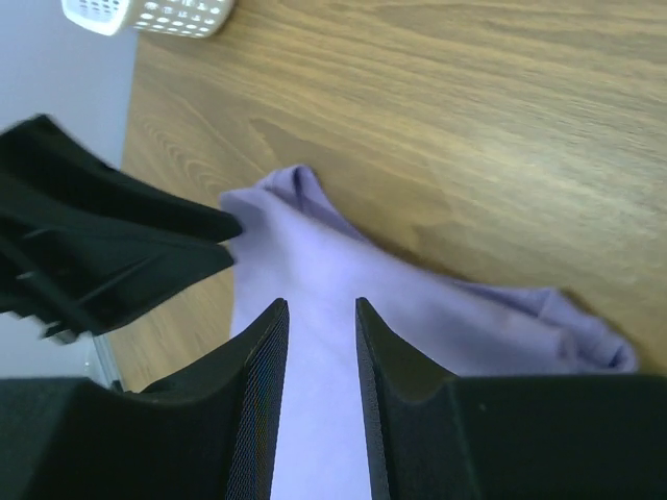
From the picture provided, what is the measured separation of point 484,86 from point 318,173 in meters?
0.118

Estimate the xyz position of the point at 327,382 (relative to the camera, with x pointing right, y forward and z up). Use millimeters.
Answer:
(-5, 239, -75)

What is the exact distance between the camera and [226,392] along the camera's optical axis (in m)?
0.069

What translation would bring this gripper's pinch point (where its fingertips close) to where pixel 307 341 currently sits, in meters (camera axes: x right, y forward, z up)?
(-0.012, 0.101, -0.034)

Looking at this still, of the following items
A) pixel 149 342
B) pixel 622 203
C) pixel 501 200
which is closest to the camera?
pixel 622 203

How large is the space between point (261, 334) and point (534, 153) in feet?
0.435

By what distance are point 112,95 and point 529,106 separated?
1.928ft

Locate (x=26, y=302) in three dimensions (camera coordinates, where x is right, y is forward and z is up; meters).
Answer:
(-0.151, 0.198, -0.024)

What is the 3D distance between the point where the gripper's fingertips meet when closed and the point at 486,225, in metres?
0.086

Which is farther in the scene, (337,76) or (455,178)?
(337,76)

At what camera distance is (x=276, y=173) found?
283mm

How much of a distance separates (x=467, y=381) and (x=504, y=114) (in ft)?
0.556

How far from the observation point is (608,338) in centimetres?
14.6

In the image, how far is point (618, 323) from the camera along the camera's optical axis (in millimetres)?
146

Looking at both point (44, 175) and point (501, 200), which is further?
point (44, 175)

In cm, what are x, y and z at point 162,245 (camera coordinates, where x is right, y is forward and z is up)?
(-8.5, 20.0, 0.4)

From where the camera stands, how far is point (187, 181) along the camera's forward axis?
1.396ft

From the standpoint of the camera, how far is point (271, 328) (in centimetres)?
11.2

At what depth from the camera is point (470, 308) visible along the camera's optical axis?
174 mm

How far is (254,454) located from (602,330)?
0.129 meters

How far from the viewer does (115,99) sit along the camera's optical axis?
0.577 m

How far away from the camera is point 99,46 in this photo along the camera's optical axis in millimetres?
540

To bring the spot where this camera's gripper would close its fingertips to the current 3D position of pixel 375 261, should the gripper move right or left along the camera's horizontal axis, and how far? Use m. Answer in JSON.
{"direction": "right", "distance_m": 0.026}

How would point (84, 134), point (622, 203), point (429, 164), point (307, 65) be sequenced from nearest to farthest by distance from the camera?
point (622, 203)
point (429, 164)
point (307, 65)
point (84, 134)

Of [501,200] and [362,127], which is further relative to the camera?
[362,127]

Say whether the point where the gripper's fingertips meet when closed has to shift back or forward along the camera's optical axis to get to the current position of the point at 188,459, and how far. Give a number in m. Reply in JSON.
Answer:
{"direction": "back", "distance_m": 0.092}

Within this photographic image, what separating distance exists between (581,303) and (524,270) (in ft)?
0.080
